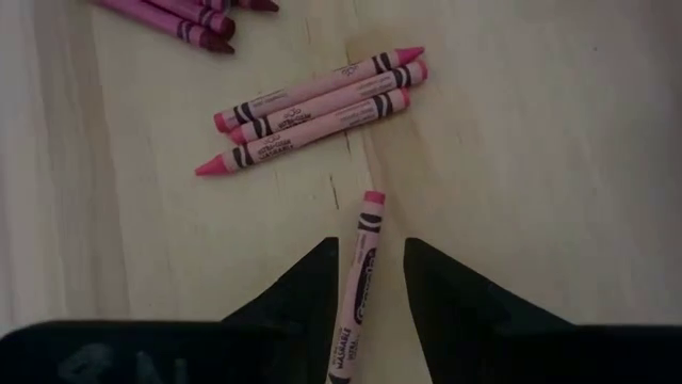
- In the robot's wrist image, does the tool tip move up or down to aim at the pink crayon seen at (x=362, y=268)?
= down
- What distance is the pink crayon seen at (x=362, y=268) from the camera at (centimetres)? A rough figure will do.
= 13
